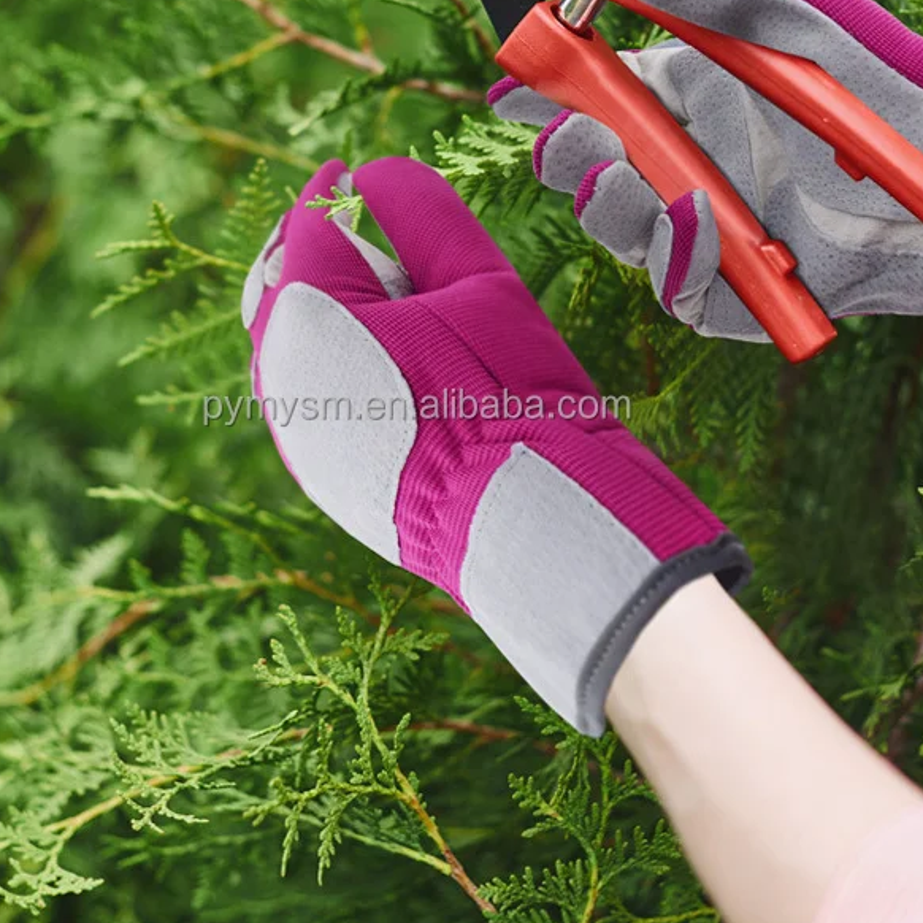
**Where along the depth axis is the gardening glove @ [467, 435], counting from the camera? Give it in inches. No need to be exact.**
22 inches

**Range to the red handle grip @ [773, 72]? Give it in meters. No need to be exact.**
0.53 meters

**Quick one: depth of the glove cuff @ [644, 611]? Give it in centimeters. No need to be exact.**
50 centimeters

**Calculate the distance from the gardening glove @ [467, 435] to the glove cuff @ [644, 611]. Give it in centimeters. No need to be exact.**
9 centimeters

